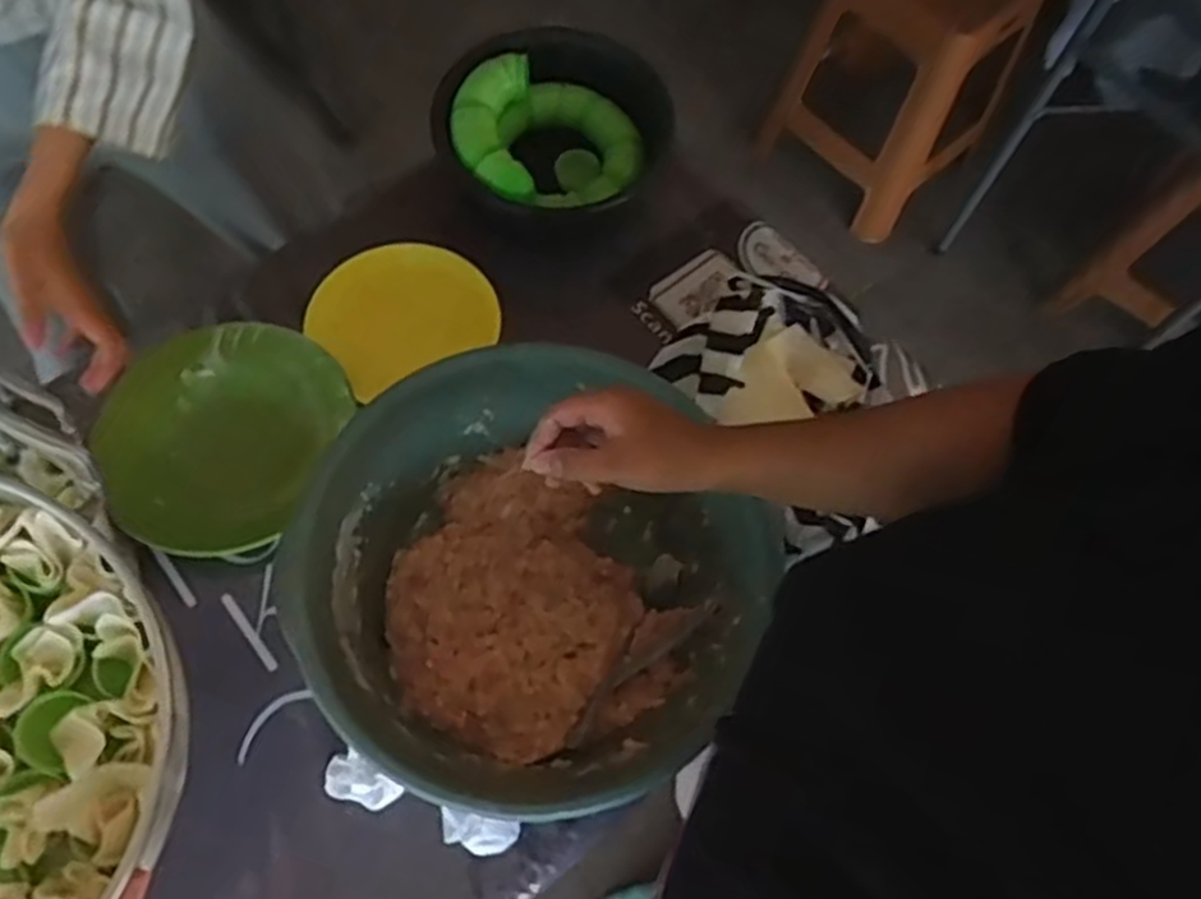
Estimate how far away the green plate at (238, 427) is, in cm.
77.7
